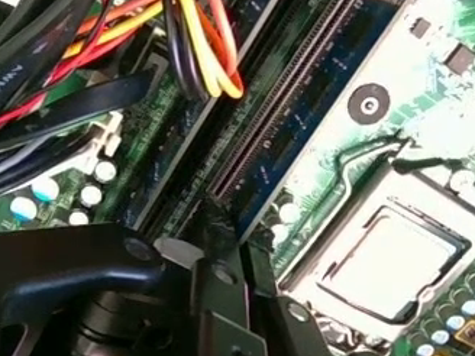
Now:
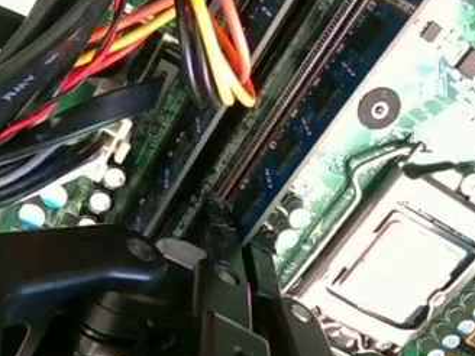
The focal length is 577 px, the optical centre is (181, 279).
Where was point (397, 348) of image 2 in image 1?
[387, 343]
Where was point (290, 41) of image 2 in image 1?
[280, 36]
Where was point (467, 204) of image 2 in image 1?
[456, 200]
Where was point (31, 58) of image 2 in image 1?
[19, 47]
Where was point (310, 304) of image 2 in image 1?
[302, 300]
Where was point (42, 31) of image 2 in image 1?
[30, 20]
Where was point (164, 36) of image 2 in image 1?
[154, 30]
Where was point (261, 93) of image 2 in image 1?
[251, 88]
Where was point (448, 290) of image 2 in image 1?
[437, 285]
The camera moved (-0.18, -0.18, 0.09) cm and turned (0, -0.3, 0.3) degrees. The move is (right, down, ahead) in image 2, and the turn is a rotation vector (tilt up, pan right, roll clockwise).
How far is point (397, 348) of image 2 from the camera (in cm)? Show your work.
Same point in image 1: (387, 343)
Lens distortion: small
Without the rotation = (387, 343) rotated by (0, 0.3, -0.3) degrees = (391, 342)
Disparity in x = 391 − 397 = -6 px, too small to triangulate
Depth by eye ≈ 20.0 cm
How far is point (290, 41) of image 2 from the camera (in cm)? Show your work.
Same point in image 1: (280, 36)
Lens distortion: small
Without the rotation = (280, 36) rotated by (0, 0.3, -0.3) degrees = (282, 35)
Disparity in x = 282 − 290 = -8 px, too small to triangulate
Depth by eye ≈ 14.4 cm
